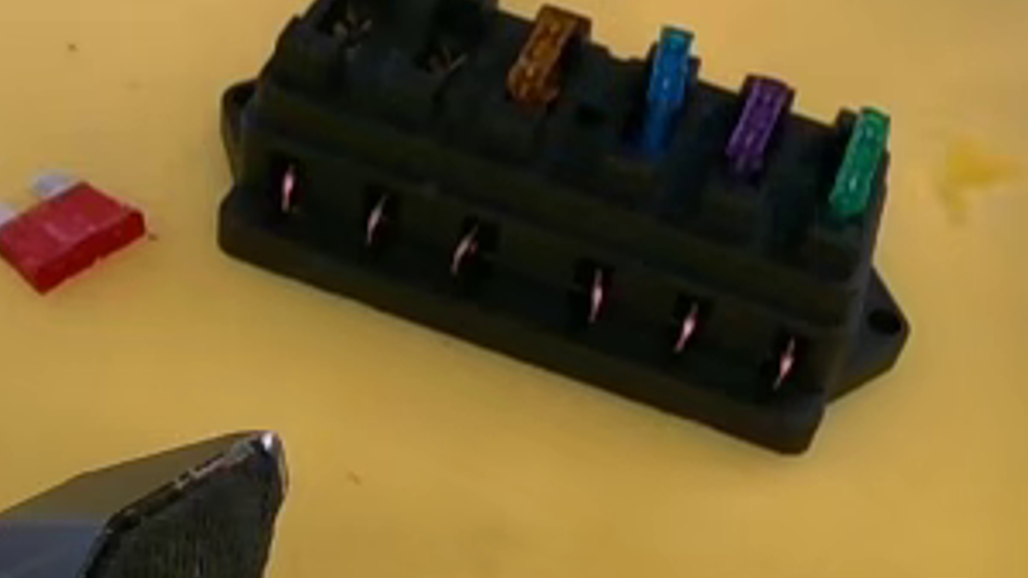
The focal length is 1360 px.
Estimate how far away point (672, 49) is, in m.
0.195
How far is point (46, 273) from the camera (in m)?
0.197
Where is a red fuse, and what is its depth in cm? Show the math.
Pixel: (70, 228)
Edge pixels: (1, 256), (109, 197)
Size in the image = √((109 - 1)² + (256 - 197)²) = 123 px
Real size ≈ 1.8 cm
Distance from the camera = focal length × real size / size in the image = 1360 × 1.8 / 123 = 19.9 cm
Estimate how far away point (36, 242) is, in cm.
19.7
